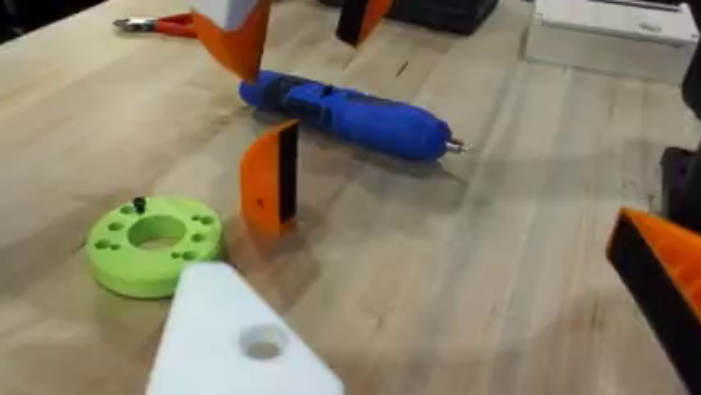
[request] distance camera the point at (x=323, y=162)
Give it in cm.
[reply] 52.0 centimetres.
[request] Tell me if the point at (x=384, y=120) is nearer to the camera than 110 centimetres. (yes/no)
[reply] Yes.
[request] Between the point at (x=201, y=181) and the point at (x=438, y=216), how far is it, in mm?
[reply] 191 millimetres.
